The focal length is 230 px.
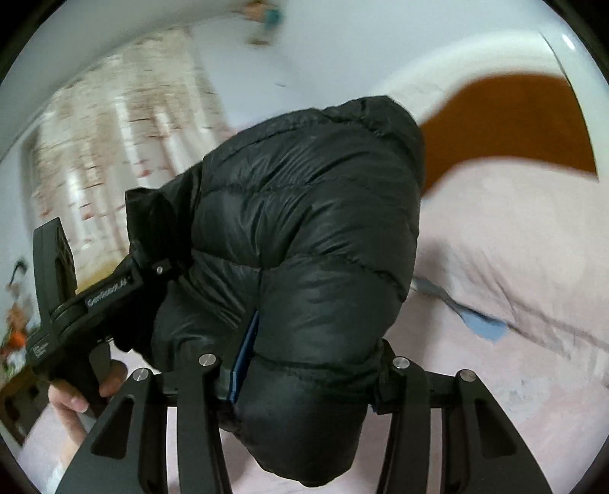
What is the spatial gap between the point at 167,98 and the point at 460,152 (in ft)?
5.233

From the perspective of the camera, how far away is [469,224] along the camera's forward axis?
0.935 feet

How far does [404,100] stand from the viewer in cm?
65.0

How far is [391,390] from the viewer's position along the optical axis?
70 mm

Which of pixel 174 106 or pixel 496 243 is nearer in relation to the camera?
pixel 496 243

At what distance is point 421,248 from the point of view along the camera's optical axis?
38.5cm

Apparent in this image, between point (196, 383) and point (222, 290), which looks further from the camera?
point (222, 290)

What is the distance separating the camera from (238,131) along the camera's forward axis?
1244 millimetres

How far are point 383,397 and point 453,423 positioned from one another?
2.9 cm

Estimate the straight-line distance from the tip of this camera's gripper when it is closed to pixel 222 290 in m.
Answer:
0.056

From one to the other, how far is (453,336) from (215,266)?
324mm

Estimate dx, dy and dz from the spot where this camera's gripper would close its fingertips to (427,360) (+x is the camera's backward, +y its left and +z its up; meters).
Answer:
(-0.136, -0.170, -0.106)

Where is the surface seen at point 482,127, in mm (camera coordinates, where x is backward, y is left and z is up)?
(-435, -506, 365)

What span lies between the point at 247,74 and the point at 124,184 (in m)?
1.071

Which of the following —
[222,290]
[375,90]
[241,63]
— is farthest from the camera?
[241,63]

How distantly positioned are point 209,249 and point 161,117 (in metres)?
1.460

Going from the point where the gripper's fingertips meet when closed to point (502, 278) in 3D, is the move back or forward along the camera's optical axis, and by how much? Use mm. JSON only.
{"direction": "forward", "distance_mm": 79}

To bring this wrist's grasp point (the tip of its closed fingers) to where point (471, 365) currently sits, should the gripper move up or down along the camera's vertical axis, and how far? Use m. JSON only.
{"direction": "down", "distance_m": 0.100}

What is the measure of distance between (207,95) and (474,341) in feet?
5.472

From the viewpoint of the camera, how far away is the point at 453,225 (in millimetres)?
313

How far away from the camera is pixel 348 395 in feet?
0.243

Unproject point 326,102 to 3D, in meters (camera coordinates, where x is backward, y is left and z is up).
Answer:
(-1.115, -0.133, 0.875)

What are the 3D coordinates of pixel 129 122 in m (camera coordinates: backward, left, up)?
(-0.922, 1.022, 0.791)

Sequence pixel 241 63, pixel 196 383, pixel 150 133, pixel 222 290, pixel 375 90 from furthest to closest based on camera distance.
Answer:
pixel 241 63 > pixel 150 133 > pixel 375 90 > pixel 222 290 > pixel 196 383

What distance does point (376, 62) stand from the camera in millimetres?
671

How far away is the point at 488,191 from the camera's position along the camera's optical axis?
0.952 feet
